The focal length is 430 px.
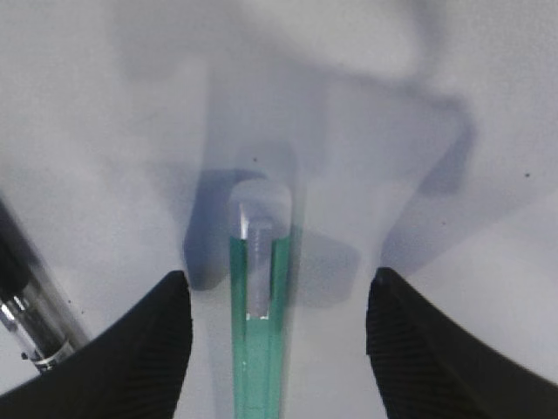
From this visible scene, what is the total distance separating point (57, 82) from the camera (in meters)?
0.10

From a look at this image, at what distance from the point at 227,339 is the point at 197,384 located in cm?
2.6

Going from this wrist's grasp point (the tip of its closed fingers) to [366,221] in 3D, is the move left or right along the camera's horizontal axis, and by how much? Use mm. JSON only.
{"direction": "right", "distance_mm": 25}

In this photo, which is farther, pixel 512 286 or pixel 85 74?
pixel 512 286

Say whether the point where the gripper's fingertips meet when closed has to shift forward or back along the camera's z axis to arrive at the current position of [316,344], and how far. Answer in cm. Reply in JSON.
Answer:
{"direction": "forward", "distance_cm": 2.0}

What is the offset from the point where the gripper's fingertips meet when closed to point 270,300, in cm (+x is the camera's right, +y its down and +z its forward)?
(-0.1, 0.4, -0.5)

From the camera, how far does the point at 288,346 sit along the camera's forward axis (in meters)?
0.14

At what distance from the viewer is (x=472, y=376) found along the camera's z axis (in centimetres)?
6.9

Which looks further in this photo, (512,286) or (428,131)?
(512,286)

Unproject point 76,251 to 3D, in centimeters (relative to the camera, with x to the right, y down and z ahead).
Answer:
(-5.7, 1.6, 12.1)

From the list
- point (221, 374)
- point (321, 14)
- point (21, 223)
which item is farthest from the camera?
point (221, 374)

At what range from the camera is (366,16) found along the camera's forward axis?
0.09 meters

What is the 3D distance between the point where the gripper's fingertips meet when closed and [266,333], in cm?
1.5

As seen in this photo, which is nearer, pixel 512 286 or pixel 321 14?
pixel 321 14

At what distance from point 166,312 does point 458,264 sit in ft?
0.27

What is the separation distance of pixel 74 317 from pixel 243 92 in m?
0.09

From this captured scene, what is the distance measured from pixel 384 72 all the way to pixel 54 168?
8.3cm

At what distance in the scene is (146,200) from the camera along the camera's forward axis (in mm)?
112

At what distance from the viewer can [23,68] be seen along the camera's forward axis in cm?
9.5

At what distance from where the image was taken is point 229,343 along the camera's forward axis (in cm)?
14.0

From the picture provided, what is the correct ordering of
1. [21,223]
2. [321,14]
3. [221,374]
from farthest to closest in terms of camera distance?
1. [221,374]
2. [21,223]
3. [321,14]

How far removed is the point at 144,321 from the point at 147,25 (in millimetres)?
62

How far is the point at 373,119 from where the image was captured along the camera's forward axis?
102mm

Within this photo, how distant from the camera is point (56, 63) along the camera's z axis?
95 millimetres

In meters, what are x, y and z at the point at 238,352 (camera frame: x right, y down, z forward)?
(-0.013, 0.048, 0.130)

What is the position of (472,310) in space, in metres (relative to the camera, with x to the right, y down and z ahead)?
(0.059, 0.036, 0.134)
